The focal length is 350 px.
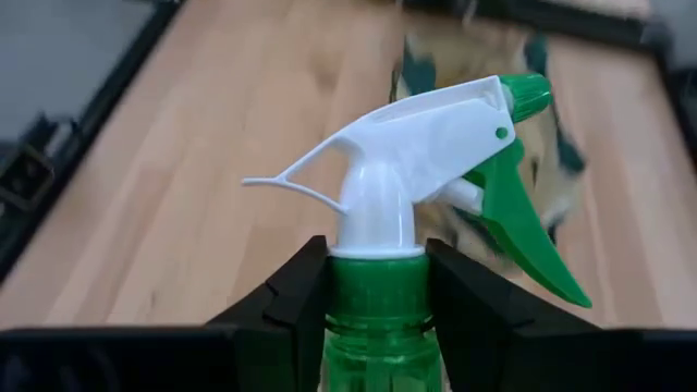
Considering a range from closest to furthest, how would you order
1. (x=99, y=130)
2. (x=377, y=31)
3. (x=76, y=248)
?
1. (x=76, y=248)
2. (x=99, y=130)
3. (x=377, y=31)

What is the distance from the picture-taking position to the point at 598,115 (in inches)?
18.99

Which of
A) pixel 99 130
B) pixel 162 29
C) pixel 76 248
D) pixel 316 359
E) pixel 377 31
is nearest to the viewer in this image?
pixel 316 359

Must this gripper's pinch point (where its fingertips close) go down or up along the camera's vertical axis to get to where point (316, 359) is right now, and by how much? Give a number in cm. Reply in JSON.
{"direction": "down", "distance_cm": 2.0}

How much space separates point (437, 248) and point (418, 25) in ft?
1.670

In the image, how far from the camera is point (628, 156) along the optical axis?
0.455m

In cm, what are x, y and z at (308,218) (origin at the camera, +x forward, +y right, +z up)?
(35.8, -3.9, -2.3)

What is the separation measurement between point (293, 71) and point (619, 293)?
44.5cm

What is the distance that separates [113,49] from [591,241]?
60.4 centimetres

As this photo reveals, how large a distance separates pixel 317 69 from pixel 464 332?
430 mm

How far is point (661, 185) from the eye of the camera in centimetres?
43.8

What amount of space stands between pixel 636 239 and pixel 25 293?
609mm

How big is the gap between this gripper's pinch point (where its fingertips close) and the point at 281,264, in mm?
240

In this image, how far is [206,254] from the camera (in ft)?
1.075

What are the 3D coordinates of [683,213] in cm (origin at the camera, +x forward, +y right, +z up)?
(42.1, 40.6, -2.3)

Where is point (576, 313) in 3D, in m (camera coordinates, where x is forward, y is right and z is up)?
(0.348, 0.228, -0.117)

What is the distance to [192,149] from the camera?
378 mm

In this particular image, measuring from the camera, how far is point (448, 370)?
0.280ft

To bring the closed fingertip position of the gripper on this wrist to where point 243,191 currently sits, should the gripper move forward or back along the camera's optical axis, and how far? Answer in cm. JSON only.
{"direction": "forward", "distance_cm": 25.4}

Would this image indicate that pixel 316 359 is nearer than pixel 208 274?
Yes

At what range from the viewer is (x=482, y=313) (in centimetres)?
6.8

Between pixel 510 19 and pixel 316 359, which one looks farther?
pixel 510 19

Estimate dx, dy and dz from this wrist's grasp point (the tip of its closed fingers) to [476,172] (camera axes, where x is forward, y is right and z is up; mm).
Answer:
(1, 30, 26)

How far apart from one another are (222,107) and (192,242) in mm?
166

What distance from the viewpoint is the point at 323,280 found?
85mm

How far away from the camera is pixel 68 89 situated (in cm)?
39.1

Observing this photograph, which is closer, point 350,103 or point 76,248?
point 76,248
